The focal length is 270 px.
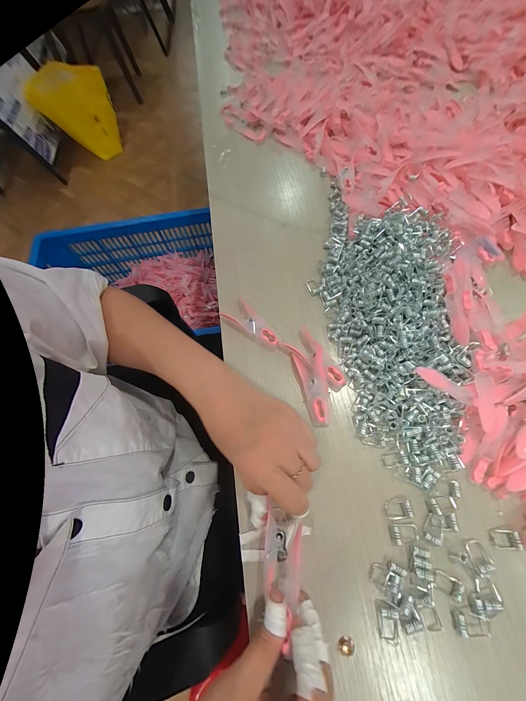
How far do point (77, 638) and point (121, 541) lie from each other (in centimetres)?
5.5

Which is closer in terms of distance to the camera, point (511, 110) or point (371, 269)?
point (371, 269)

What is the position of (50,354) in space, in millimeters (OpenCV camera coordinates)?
(-173, 3, 219)

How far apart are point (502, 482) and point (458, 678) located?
150 millimetres

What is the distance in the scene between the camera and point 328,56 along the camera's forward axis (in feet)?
1.889

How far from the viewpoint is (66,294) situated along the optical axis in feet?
0.865

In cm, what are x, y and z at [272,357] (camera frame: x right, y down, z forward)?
(1.0, 0.7, 30.6)

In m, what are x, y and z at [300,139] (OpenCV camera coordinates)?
(0.065, -0.367, 0.467)

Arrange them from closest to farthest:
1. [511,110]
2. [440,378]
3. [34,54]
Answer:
1. [440,378]
2. [511,110]
3. [34,54]

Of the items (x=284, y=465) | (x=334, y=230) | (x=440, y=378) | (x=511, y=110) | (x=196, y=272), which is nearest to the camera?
(x=284, y=465)

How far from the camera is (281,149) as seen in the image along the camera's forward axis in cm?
47.9

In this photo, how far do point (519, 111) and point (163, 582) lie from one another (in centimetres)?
81.3

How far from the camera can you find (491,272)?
1.141ft

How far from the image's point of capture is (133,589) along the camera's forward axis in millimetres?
210

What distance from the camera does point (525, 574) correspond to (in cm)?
22.2

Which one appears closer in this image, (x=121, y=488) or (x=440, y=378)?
(x=121, y=488)

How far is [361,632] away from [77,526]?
23.6 cm

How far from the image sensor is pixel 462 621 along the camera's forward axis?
208mm

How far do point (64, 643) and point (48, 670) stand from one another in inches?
0.46

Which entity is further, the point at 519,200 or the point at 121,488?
the point at 519,200

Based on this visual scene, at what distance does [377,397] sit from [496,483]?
12.3cm

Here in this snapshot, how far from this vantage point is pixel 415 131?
0.416 m

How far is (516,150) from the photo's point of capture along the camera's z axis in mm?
366
